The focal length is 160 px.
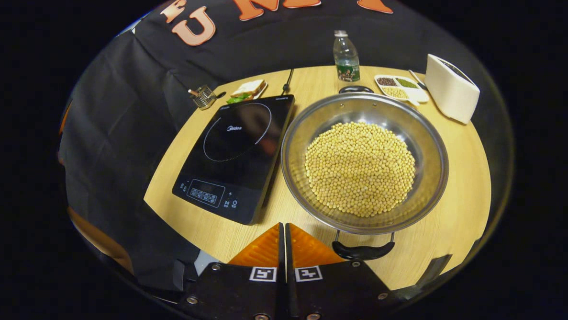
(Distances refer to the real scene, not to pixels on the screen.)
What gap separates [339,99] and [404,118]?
0.14 m

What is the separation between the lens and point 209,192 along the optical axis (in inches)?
10.45

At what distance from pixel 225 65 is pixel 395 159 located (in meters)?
0.88

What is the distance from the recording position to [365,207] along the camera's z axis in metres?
0.19

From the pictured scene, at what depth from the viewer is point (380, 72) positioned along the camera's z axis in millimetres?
422

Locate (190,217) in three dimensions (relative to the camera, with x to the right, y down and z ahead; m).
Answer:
(-0.225, 0.159, 0.297)

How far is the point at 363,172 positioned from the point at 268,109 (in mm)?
267

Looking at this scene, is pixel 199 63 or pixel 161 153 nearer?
pixel 199 63

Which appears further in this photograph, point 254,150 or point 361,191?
point 254,150

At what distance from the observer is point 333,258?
0.08 meters

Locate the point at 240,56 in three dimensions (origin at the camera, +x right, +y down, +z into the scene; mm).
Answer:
(-212, -589, 579)

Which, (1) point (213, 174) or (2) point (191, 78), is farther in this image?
(2) point (191, 78)

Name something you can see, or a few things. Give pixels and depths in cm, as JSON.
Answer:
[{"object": "pot", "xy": [365, 159], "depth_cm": 24.2}]

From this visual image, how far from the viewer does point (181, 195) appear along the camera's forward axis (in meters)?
0.28

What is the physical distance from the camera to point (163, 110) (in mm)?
711

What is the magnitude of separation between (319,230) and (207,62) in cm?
97.1

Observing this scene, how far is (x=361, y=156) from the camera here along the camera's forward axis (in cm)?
24.7

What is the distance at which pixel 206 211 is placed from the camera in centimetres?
29.9
